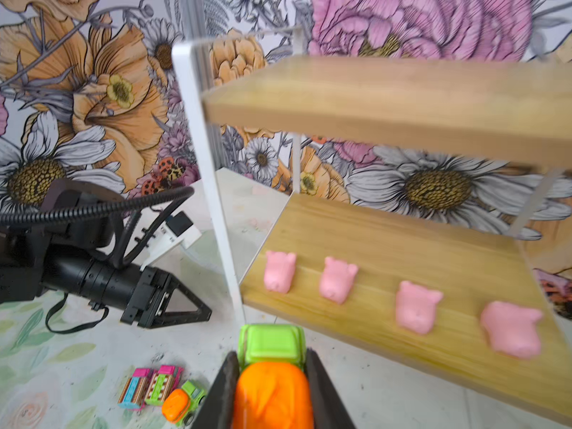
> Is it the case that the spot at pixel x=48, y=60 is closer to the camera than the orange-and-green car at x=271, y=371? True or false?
false
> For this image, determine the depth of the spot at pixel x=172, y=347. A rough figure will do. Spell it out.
fourteen inches
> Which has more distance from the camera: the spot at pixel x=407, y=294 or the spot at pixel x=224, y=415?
the spot at pixel x=407, y=294
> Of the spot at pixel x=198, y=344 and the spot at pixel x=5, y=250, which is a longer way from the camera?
the spot at pixel x=198, y=344
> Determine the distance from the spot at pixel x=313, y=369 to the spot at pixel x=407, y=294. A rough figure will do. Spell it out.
seven inches
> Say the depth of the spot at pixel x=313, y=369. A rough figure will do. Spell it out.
three inches
